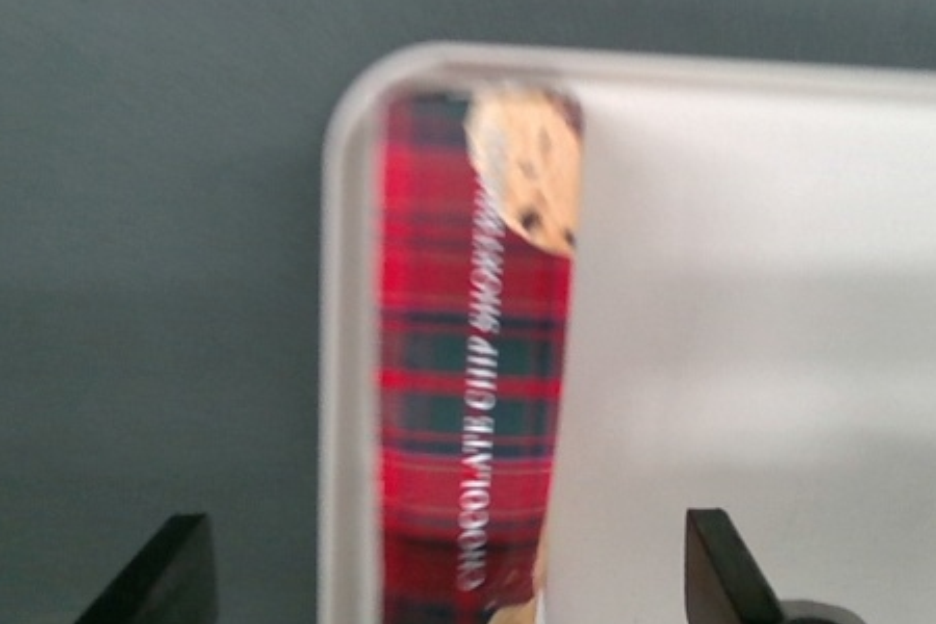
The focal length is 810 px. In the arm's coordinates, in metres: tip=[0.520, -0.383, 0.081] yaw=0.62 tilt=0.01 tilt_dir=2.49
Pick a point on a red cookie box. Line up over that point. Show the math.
Red cookie box: at (473, 435)
Going straight down, the gripper lands at: (450, 463)
Error right in the picture ≈ 0.005 m
Error up in the picture ≈ 0.007 m
Picture right, in the arm's axes = (cos(yaw), sin(yaw)) = (cos(0.62), sin(0.62)) = (0.814, 0.581)
Picture up, in the arm's axes = (-sin(yaw), cos(yaw)) = (-0.581, 0.814)
Move = error right × picture right + error up × picture up = 0.005 × (0.814, 0.581) + 0.007 × (-0.581, 0.814) = (0.000, 0.009) m
New position = tip + move = (0.520, -0.383) + (0.000, 0.009) = (0.520, -0.374) m
Length of the move = √(0.000² + 0.009²) = 0.009 m
Lined up before the move (within 0.02 m)? 0.009 < 0.02, so yes
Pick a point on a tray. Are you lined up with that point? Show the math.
Tray: at (830, 352)
Going straight down, the gripper lands at: (450, 463)
Error right in the picture ≈ 0.107 m
Error up in the picture ≈ 0.014 m
Picture right, in the arm's axes = (cos(yaw), sin(yaw)) = (cos(0.62), sin(0.62)) = (0.814, 0.581)
Picture up, in the arm's axes = (-sin(yaw), cos(yaw)) = (-0.581, 0.814)
Move = error right × picture right + error up × picture up = 0.107 × (0.814, 0.581) + 0.014 × (-0.581, 0.814) = (0.079, 0.074) m
New position = tip + move = (0.520, -0.383) + (0.079, 0.074) = (0.599, -0.309) m
Length of the move = √(0.079² + 0.074²) = 0.108 m
Lined up (within 0.02 m)? 0.108 ≥ 0.02, so no
